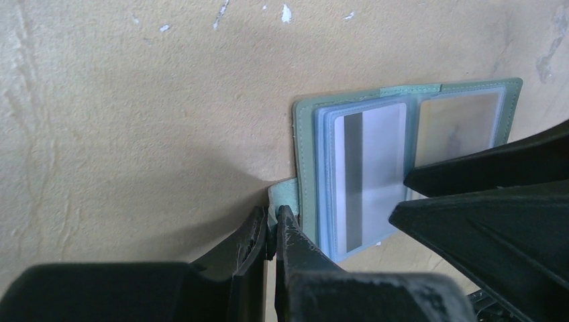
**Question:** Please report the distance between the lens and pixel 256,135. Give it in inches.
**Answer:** about 5.5in

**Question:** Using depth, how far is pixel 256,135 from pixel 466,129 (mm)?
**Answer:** about 176mm

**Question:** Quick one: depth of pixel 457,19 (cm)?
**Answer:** about 18.6cm

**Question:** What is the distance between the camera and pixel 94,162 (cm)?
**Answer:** about 10.9cm

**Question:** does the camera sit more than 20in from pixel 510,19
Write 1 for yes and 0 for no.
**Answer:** 0

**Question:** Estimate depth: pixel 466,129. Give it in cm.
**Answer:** about 22.4cm

